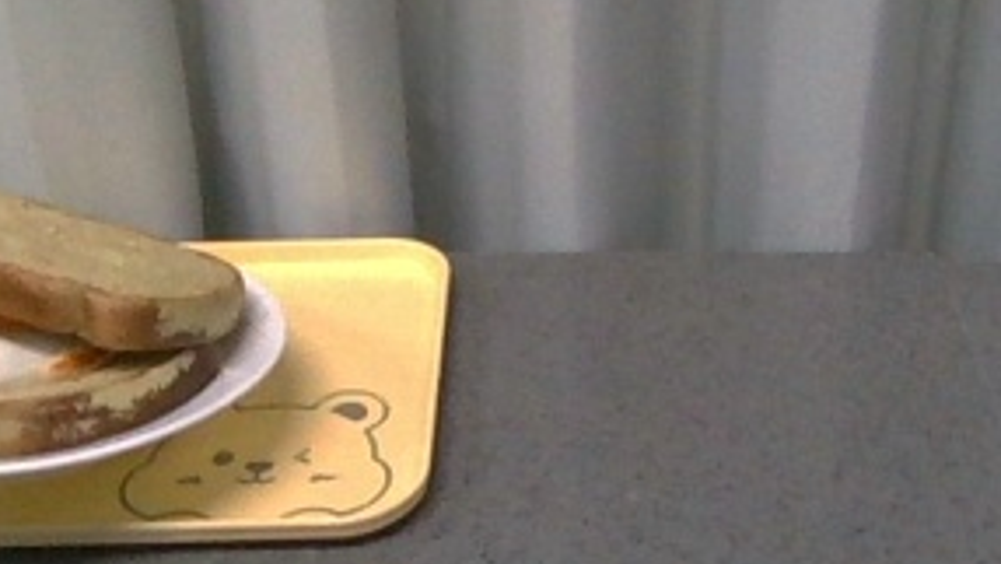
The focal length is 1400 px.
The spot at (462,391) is 0.0 inches above the table.
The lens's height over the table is 12.9 inches.
